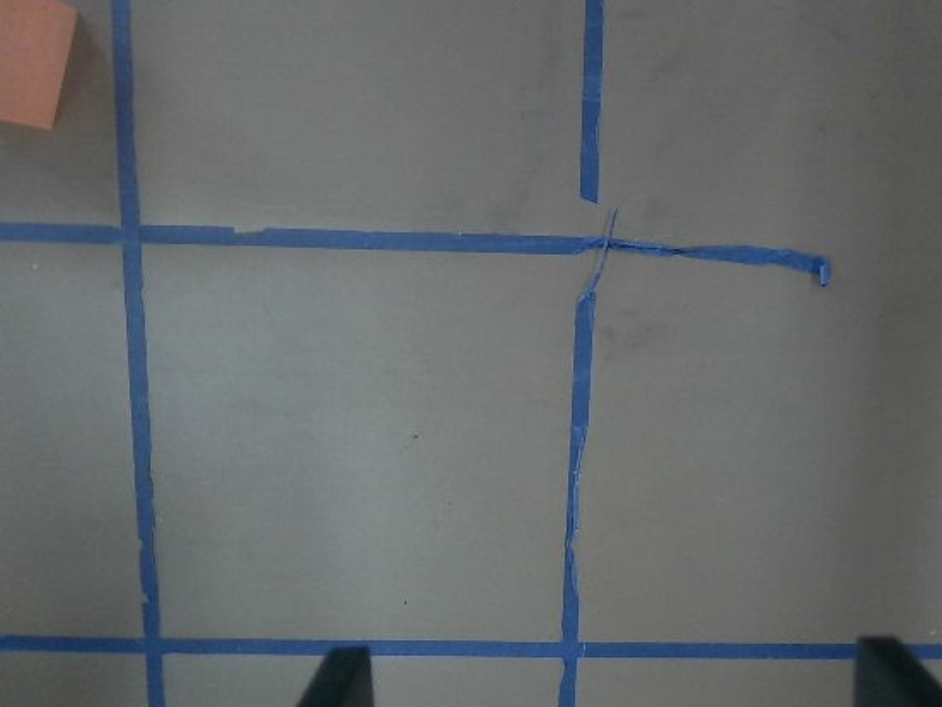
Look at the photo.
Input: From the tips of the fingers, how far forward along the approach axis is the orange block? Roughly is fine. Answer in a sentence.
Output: To be level with the orange block, the gripper must still advance 236 mm.
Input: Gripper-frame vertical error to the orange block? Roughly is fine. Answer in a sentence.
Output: The TCP, moving up or down in the tool frame to center on the orange block, needs to go 204 mm up.
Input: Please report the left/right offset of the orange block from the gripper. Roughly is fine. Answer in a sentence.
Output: The off-center distance of the orange block from the gripper centerline is 259 mm left.
